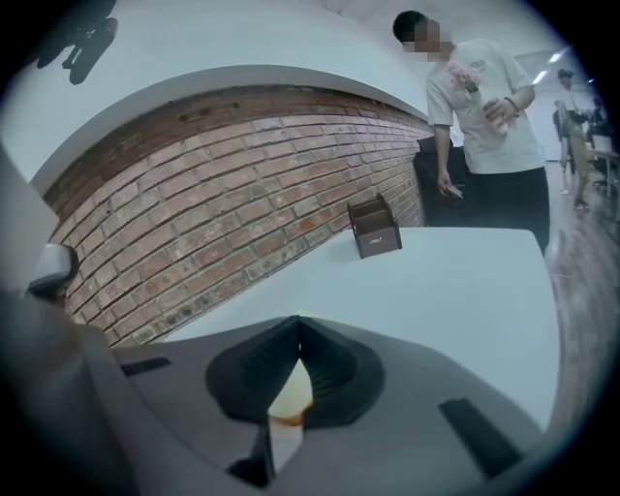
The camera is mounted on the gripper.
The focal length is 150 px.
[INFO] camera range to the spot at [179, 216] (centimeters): 33.3
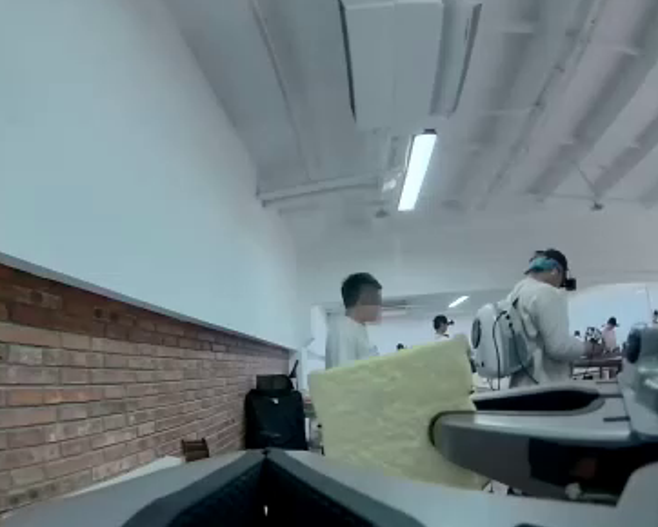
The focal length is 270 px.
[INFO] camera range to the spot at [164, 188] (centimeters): 104.5
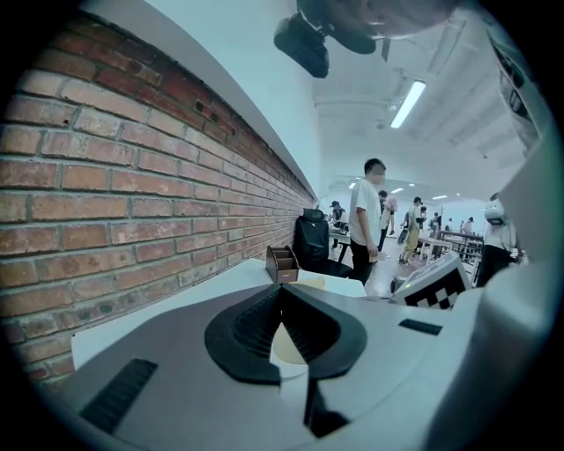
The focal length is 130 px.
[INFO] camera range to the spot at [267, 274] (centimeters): 57.1
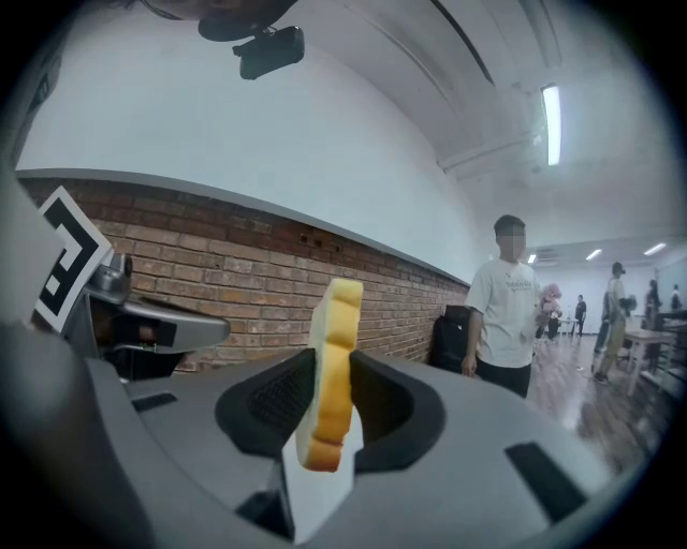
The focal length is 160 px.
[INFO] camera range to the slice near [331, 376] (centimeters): 9.5
